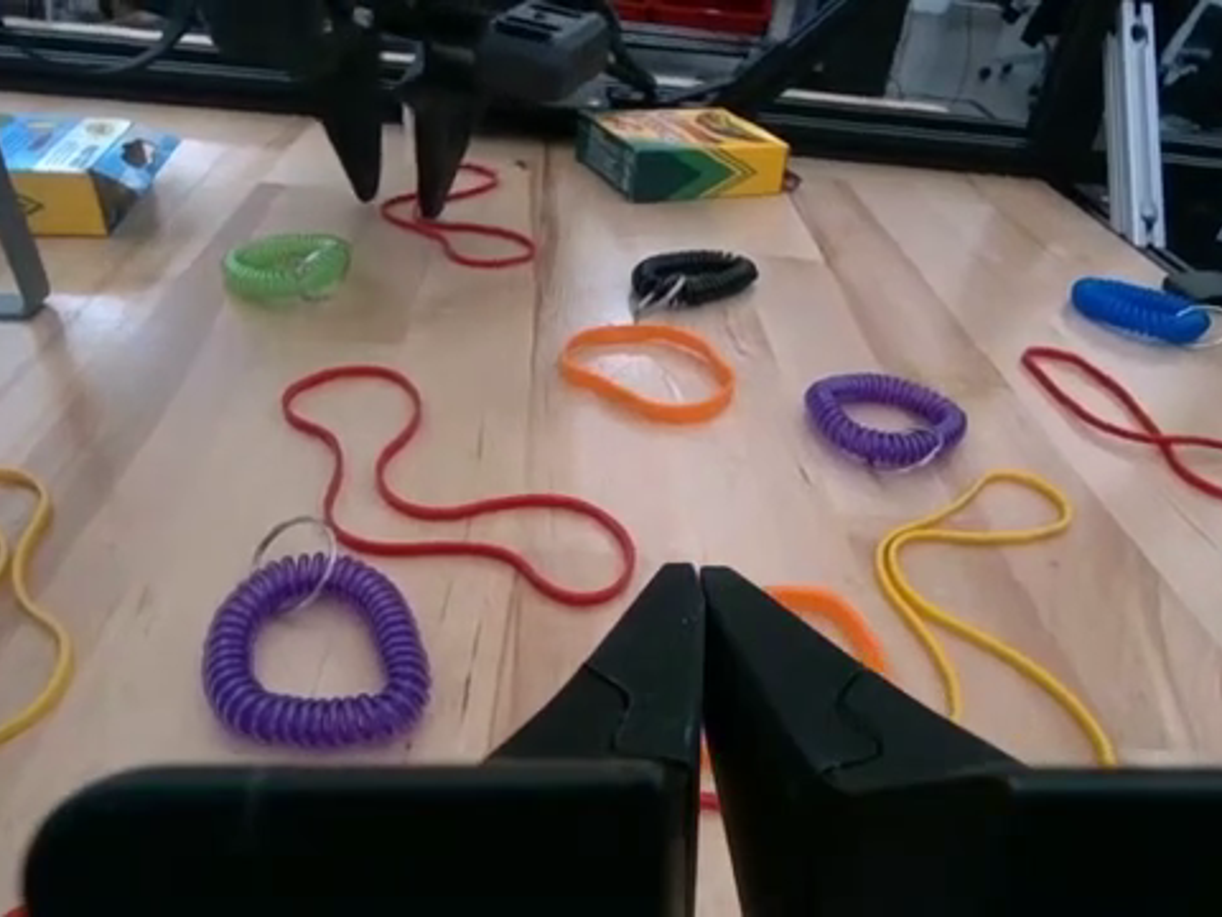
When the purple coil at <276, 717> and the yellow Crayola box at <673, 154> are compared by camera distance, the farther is the yellow Crayola box.
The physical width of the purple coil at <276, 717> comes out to 5 centimeters.
